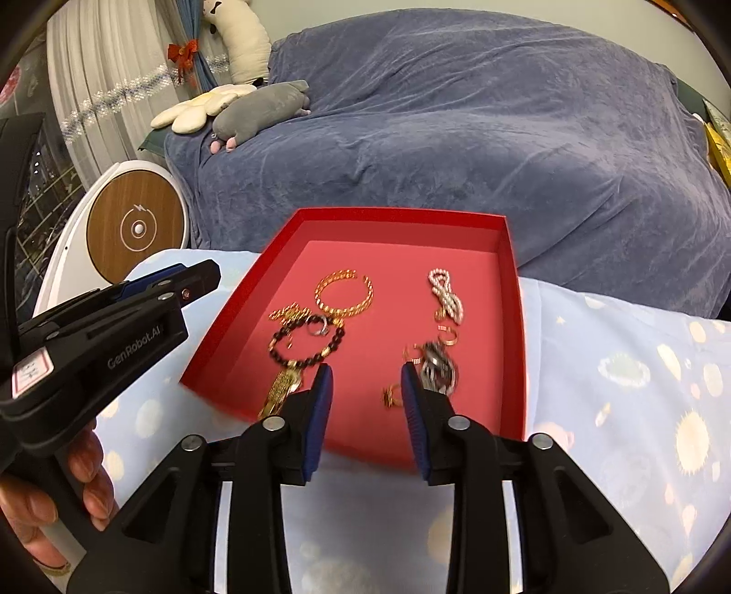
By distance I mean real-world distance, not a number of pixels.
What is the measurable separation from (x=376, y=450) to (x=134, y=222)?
108.5 centimetres

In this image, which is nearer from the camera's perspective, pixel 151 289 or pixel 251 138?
pixel 151 289

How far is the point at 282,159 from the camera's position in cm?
74.7

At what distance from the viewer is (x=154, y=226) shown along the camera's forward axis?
82.7 cm

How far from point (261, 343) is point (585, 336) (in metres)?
0.304

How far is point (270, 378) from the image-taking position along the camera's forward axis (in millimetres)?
227

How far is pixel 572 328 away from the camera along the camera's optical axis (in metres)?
0.205

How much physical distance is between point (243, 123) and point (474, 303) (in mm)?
1032

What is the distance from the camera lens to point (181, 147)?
0.832 meters

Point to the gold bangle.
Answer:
[343,292]

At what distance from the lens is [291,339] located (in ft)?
0.830

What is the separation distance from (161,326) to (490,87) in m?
1.075

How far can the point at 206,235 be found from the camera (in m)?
1.033

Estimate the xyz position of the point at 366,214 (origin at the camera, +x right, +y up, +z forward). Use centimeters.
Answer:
(0.0, 9.1, 30.6)

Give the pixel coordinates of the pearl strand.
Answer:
(446, 294)

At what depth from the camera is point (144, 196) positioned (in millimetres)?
751

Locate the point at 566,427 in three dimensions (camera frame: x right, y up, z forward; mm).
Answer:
(149, -97, 153)

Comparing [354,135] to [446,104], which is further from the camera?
[446,104]

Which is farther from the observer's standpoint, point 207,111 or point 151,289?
point 207,111
